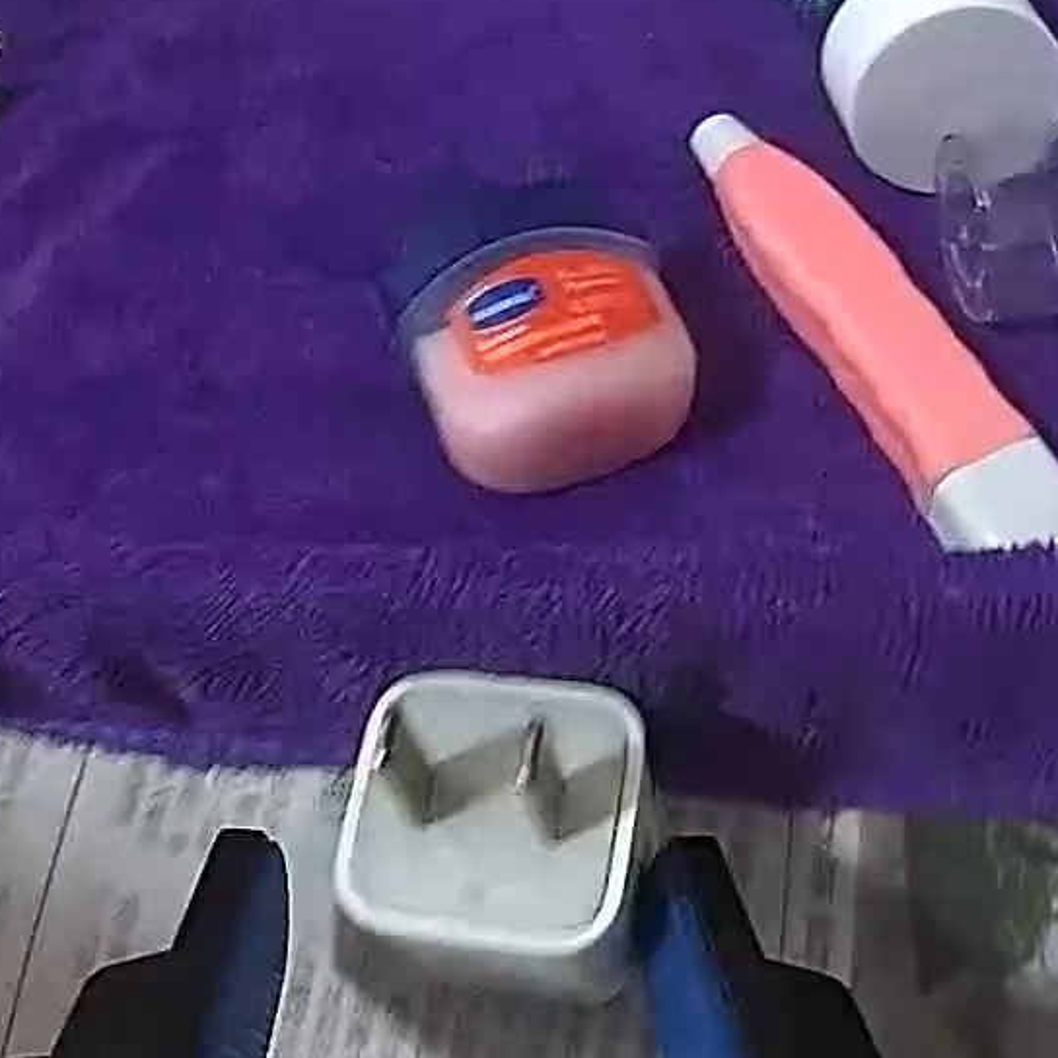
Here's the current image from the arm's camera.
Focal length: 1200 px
Input: Asked which side of the white-capped blue bottle at (x=940, y=51) the small pink jar at (x=539, y=323) is on, which answer would be a lie, right or left?
Output: right
Input: Which side, right or left, should the arm veer to avoid clipping the pink tube at (x=983, y=481)?
Output: left
Input: With sorted(objs, key=lambda o: -o.x), would the pink tube at (x=983, y=481) appear after or before a detection at the image's centre column?
Output: before
Input: If the image were displayed upside down on a monitor, which of the small pink jar at (x=539, y=323) or the white-capped blue bottle at (x=940, y=51) would a viewer see further down the screen?
Output: the white-capped blue bottle
Input: Would the white-capped blue bottle at (x=940, y=51) be right of centre in a horizontally flipped copy of this image?
Output: no
